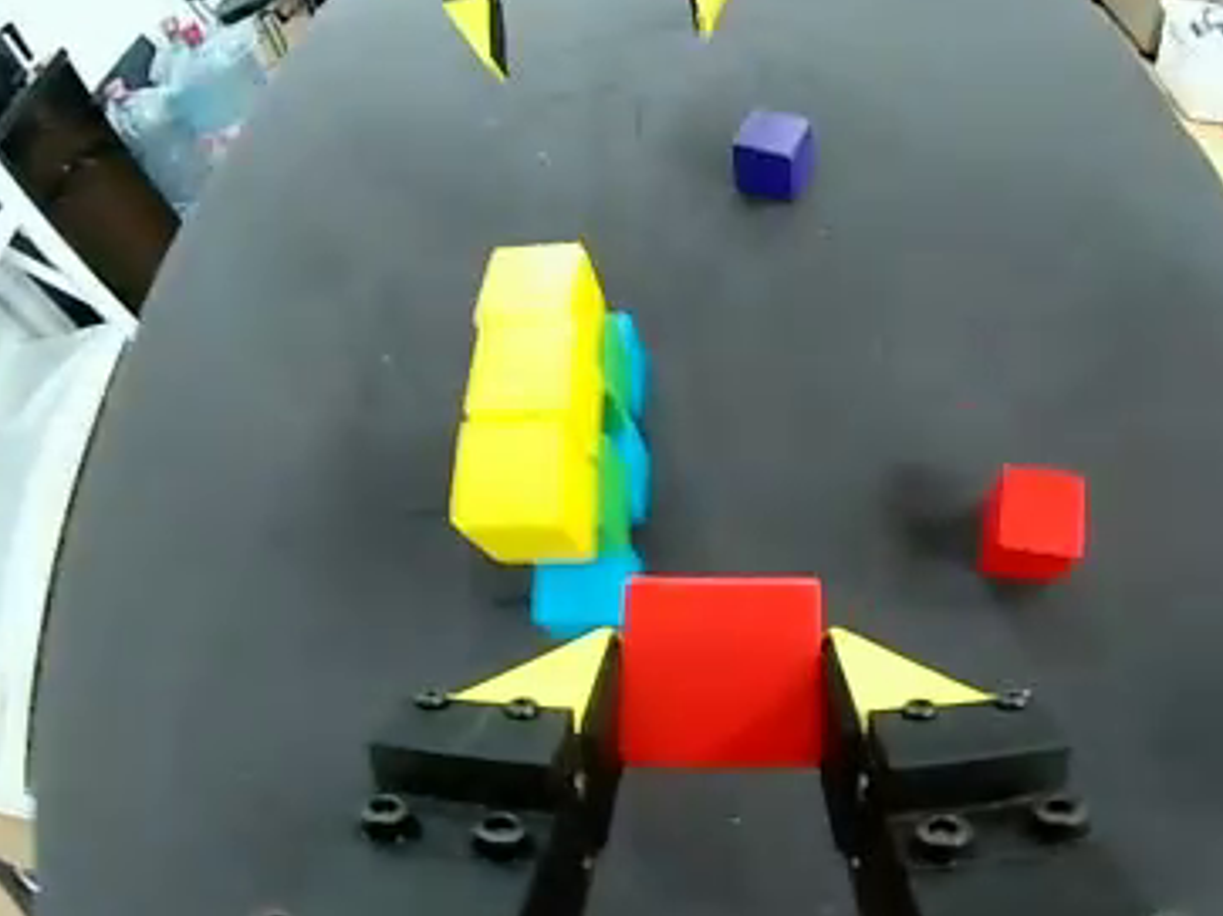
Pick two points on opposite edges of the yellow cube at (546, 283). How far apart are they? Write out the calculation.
Real size ≈ 3.5 cm
Edge pixels: (484, 283), (596, 283)
Size in pixels = 596 − 484 = 112 px
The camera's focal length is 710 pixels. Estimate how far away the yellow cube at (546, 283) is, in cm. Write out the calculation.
Depth = focal length × real size / size in pixels = 710 × 3.5 / 112 = 22.2 cm
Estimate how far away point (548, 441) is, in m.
0.183
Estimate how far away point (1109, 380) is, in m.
0.278
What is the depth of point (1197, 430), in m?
0.260
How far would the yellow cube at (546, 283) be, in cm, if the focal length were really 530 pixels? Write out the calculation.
Depth = focal length × real size / size in pixels = 530 × 3.5 / 112 = 16.6 cm
